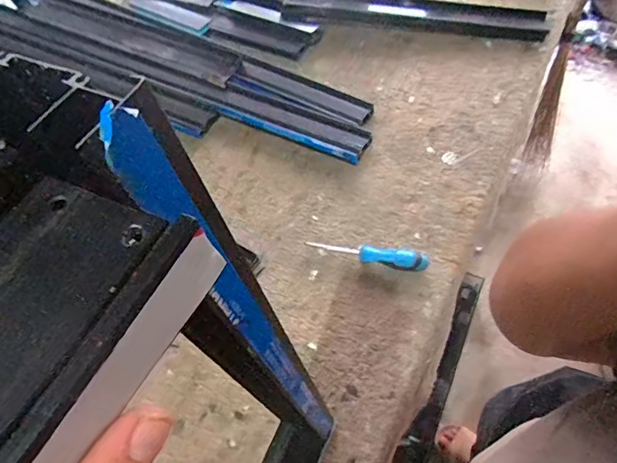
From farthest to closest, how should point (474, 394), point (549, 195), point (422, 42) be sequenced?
point (549, 195)
point (474, 394)
point (422, 42)

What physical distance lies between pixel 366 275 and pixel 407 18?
0.617m

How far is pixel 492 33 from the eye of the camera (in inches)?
37.39

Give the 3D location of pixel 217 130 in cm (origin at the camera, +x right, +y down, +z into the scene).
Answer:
(-17.6, -20.3, 94.3)

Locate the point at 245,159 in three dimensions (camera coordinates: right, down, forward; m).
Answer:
(-0.117, -0.141, 0.911)

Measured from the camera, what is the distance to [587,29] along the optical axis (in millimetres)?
2191

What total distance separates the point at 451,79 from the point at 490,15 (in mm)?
228

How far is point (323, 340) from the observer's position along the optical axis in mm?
676

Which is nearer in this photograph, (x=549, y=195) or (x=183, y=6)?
(x=183, y=6)

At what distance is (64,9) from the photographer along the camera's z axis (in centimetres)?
119.7

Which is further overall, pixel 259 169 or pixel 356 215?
pixel 259 169

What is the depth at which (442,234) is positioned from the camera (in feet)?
2.395

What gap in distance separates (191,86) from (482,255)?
3.590ft

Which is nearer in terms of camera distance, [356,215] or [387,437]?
[387,437]

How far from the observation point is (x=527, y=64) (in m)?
0.903

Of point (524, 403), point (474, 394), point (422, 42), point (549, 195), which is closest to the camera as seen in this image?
point (524, 403)

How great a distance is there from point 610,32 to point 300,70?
2.158 m

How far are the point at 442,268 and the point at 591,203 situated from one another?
1.331 m

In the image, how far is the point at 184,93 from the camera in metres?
0.971

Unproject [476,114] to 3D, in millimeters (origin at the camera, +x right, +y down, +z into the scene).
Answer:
(335, -231, 843)

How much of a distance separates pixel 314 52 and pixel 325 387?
2.318 ft

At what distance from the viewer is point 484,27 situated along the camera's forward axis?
962mm

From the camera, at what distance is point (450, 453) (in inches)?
47.91
